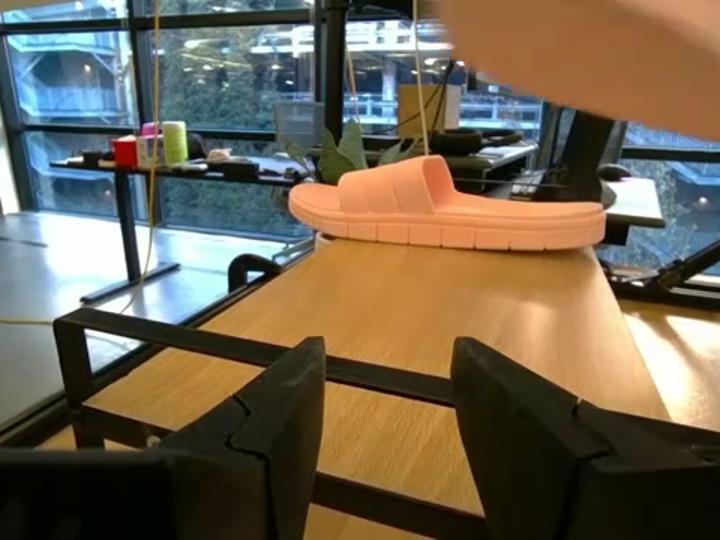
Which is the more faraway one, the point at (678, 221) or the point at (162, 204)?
the point at (162, 204)
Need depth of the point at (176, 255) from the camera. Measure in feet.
10.4 feet
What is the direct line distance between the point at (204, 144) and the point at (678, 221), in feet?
9.0 feet
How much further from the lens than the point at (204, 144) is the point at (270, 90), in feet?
2.1 feet
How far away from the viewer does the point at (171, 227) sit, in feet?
11.8 feet
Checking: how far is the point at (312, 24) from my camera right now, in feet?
10.2 feet
